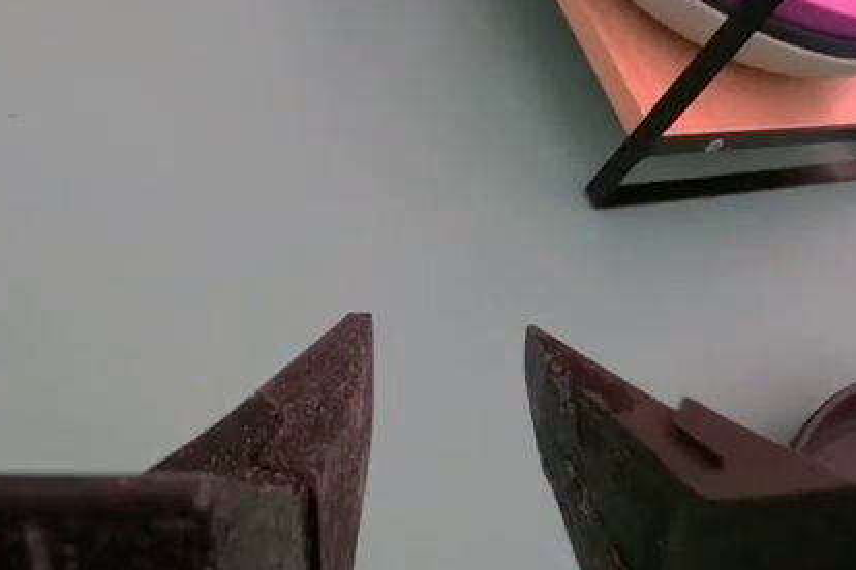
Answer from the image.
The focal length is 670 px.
- In the wrist-mounted camera's picture, how far above or below the tool's aim does the pale plate at x=683, y=1 appear?
- 4.6 cm up.
- gripper pushed 10 cm where it points... still short of the pale plate at x=683, y=1? (Y/N)
- Y.
- In which lateral direction, left or right, does the pale plate at x=683, y=1 sit relative to the gripper?
- Right.
